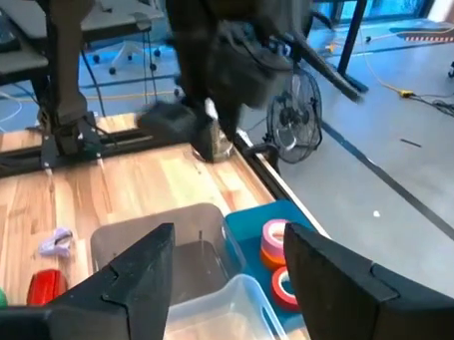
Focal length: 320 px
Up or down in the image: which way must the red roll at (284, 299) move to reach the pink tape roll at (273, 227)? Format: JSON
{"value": "up"}
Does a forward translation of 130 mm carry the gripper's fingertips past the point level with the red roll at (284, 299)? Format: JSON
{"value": false}
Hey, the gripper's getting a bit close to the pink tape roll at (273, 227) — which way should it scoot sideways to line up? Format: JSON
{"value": "right"}
